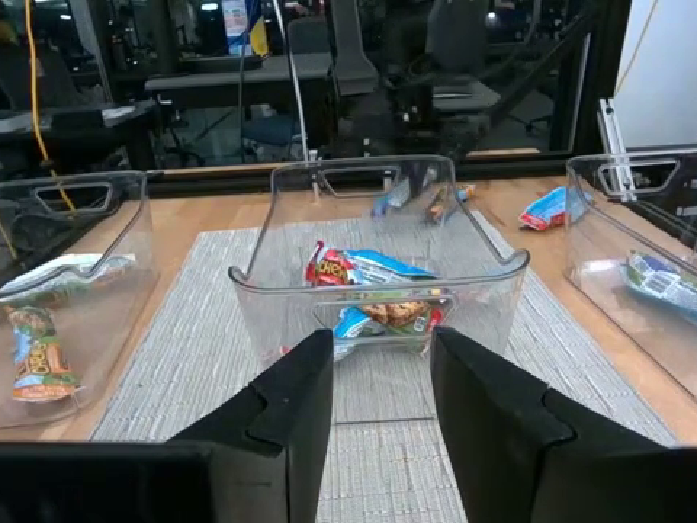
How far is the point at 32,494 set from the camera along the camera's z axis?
3.4 cm

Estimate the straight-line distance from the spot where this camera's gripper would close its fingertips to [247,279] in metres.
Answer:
0.187

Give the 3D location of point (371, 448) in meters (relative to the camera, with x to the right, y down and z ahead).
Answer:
(0.013, 0.112, 0.281)

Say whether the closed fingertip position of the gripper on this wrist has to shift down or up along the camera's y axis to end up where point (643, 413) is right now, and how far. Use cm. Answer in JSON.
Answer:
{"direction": "down", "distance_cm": 7.5}

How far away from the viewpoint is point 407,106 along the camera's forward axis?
0.543m

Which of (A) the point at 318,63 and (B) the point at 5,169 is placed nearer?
(A) the point at 318,63

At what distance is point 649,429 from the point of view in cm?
28.2

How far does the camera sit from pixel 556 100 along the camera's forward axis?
733mm

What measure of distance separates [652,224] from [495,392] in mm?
587

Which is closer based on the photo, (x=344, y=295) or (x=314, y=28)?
(x=344, y=295)

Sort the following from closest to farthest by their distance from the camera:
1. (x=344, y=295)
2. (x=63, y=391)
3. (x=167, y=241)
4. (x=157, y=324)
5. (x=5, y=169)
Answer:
(x=344, y=295) < (x=63, y=391) < (x=157, y=324) < (x=167, y=241) < (x=5, y=169)

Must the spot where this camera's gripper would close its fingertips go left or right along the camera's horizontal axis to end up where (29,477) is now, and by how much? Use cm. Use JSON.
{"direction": "left", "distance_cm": 3.2}

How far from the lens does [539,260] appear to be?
488 mm

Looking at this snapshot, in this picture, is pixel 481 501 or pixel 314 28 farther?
pixel 314 28

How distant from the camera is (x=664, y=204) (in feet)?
1.768

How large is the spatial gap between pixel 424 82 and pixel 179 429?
423mm

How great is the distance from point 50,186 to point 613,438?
0.552 metres

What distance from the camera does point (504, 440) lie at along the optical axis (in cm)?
6.9

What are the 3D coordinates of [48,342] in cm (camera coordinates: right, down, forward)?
(-21.4, 5.7, 33.0)

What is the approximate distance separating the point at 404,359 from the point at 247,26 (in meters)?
1.233

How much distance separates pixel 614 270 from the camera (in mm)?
409

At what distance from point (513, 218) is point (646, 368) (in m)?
0.290

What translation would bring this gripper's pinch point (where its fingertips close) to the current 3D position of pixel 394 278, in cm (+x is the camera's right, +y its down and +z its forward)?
(2.9, -0.7, 27.9)

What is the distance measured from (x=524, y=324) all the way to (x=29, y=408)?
0.377 m

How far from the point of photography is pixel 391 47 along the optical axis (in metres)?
0.527

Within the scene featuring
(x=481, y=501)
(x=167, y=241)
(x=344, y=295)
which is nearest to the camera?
(x=481, y=501)

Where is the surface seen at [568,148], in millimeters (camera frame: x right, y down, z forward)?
(344, -176, 739)
